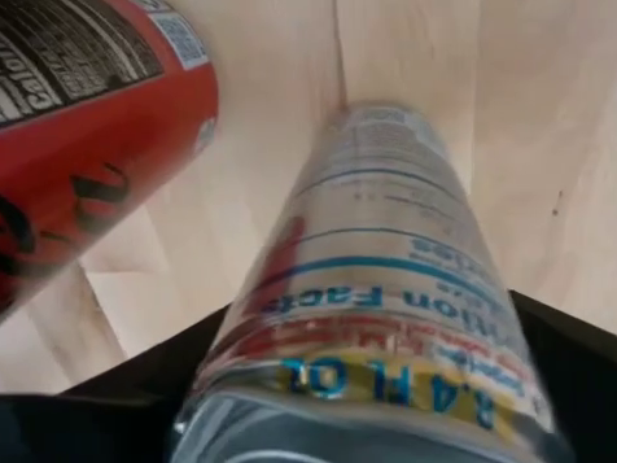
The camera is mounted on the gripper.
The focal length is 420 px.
Which is nearer in depth, point (156, 322) or point (437, 100)?
1) point (156, 322)
2) point (437, 100)
Answer:
2) point (437, 100)
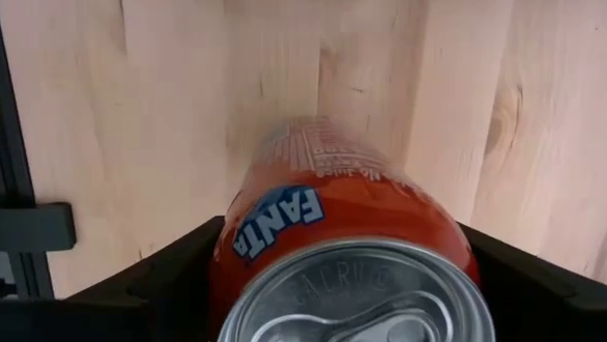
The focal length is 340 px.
Which is nearer in depth, point (308, 38) or point (309, 241)?
1) point (308, 38)
2) point (309, 241)
Answer:
2) point (309, 241)
